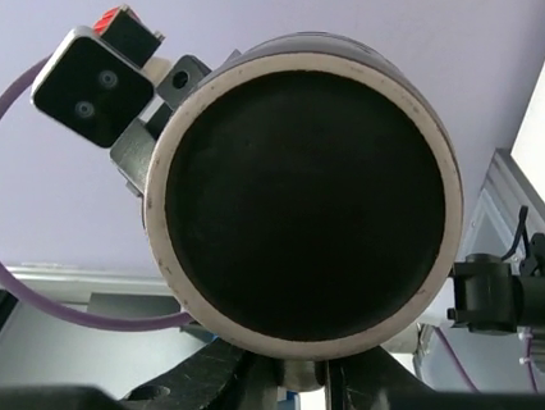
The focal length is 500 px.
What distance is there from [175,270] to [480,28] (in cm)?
72.0

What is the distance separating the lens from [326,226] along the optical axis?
0.266 feet

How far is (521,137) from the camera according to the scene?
0.723m

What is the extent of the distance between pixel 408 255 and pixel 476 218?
838 mm

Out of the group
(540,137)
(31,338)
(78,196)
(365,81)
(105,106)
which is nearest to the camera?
(365,81)

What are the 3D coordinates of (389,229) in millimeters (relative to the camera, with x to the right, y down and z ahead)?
(19, 4, 80)

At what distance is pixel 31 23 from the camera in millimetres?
712

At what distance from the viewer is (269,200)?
81 mm

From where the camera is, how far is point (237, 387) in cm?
7.6

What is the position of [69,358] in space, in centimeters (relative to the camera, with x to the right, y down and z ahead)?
(-122.9, 93.5, 313.6)

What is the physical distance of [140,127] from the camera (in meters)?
0.224

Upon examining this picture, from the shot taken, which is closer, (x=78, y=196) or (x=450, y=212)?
(x=450, y=212)

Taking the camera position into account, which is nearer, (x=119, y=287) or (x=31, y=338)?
(x=119, y=287)

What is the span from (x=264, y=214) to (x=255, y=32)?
2.185ft

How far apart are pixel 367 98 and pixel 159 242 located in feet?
0.130

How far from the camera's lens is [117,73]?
245mm

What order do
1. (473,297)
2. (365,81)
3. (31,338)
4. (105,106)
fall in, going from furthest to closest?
(31,338), (473,297), (105,106), (365,81)

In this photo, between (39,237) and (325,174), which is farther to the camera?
(39,237)

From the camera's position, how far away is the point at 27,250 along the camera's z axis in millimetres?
911

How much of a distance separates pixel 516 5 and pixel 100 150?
629 millimetres

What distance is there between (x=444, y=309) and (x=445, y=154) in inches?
20.42

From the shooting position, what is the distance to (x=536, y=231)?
64.4cm

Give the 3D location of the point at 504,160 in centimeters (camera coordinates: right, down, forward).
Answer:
(36.1, -6.9, 75.4)
